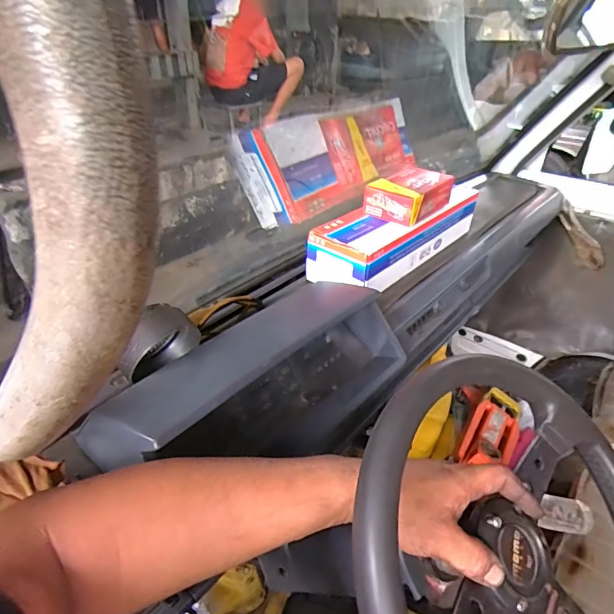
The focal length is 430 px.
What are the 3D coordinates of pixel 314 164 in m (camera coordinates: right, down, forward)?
(0.014, -0.263, 0.788)

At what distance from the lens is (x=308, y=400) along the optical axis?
1.786 feet

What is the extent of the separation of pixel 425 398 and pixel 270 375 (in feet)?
0.839

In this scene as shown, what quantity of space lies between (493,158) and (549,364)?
0.692 meters

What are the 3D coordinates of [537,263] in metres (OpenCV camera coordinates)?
(0.688, -0.132, 1.312)

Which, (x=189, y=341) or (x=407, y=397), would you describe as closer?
(x=407, y=397)

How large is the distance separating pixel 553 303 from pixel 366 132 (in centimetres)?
92.5

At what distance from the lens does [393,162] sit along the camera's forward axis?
811 millimetres

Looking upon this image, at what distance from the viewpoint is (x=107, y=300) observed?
78 millimetres

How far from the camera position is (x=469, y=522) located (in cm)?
36.6

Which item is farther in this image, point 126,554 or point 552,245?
point 552,245

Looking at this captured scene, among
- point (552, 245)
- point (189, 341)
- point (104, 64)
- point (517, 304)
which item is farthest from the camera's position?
point (517, 304)

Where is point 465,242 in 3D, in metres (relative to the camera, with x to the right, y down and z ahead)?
(0.331, -0.135, 0.911)

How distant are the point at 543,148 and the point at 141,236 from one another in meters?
1.429

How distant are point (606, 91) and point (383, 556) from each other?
1.222m

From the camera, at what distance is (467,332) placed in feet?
5.499

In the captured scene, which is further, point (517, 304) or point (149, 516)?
point (517, 304)

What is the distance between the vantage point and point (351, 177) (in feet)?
2.503

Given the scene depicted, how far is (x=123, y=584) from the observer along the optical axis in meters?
0.282

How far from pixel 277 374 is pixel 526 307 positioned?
1.131m

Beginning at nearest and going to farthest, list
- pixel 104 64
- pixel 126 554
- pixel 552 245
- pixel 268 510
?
pixel 104 64, pixel 126 554, pixel 268 510, pixel 552 245

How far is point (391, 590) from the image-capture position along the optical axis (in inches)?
10.68

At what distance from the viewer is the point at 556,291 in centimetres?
133.3
